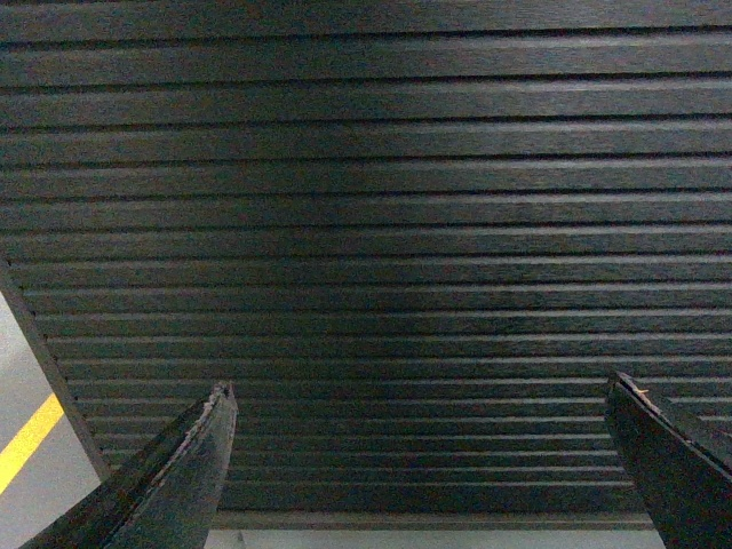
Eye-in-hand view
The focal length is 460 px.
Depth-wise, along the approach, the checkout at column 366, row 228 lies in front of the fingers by 0.213 metres.
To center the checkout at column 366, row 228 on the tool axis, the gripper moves 0.014 metres to the left and 0.056 metres down.
